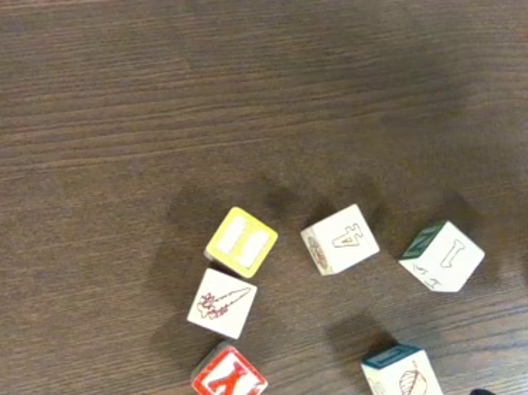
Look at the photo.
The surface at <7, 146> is 0 mm above the table.
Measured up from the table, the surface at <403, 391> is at 30 mm.
